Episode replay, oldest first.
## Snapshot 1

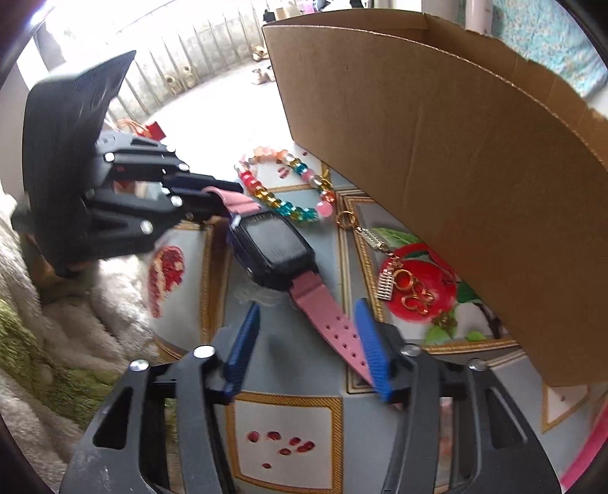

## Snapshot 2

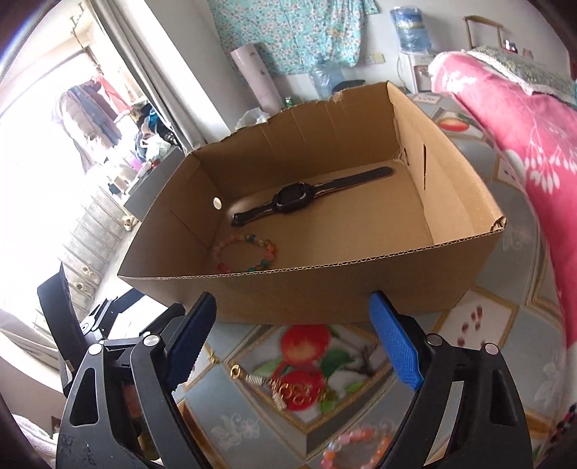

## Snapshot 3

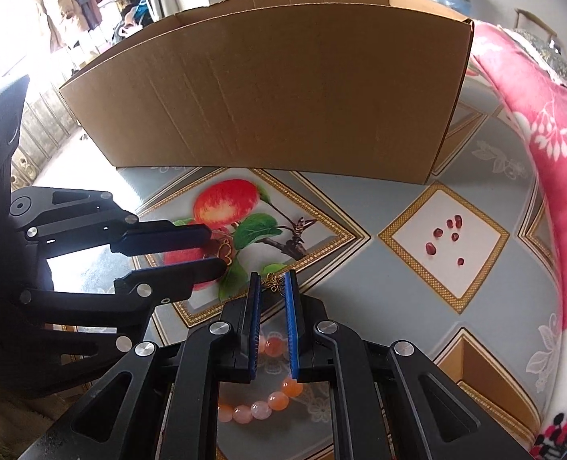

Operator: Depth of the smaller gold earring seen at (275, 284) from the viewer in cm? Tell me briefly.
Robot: Approximately 16.3 centimeters.
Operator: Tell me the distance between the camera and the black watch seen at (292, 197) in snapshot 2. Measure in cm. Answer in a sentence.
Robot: Its depth is about 28.4 centimeters.
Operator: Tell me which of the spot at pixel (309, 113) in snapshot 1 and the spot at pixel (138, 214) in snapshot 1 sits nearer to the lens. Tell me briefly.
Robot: Should be the spot at pixel (138, 214) in snapshot 1.
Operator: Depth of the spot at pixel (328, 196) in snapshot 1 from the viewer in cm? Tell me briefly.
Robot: Roughly 16.4 centimeters.
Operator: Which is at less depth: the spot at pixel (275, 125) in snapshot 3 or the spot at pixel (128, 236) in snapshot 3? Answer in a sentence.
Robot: The nearer one is the spot at pixel (128, 236) in snapshot 3.
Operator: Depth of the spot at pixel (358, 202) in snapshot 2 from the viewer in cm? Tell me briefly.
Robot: Approximately 25.3 centimeters.
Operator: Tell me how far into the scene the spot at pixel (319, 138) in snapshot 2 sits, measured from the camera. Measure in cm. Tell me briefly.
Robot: About 26.1 centimeters from the camera.
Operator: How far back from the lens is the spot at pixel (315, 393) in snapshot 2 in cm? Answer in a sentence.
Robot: The camera is 16.1 centimeters from the spot at pixel (315, 393) in snapshot 2.
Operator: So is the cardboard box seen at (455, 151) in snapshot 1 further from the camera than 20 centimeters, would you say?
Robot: no
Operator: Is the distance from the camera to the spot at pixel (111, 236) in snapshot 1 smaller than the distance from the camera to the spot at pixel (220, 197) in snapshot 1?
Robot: yes
